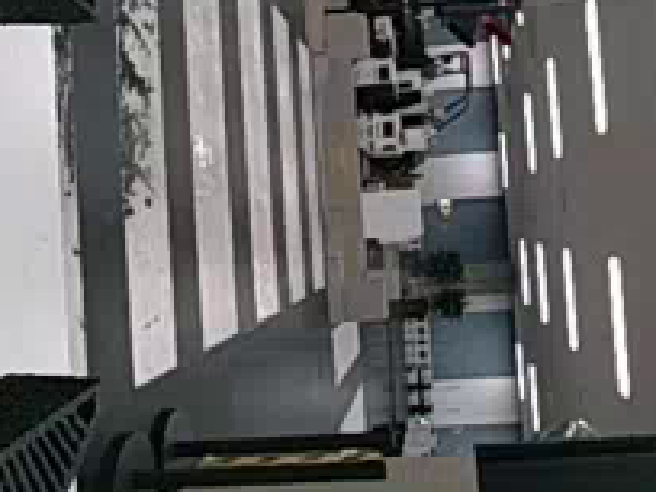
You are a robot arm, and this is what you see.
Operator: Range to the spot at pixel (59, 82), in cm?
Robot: 216.6 cm
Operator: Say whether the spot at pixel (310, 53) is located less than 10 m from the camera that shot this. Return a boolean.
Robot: true
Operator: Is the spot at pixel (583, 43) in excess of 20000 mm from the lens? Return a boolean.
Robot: false
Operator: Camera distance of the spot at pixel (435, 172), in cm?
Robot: 1503.8 cm
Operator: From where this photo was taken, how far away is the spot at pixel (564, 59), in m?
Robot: 7.785 m
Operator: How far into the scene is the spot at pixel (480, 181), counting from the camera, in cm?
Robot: 1479.0 cm
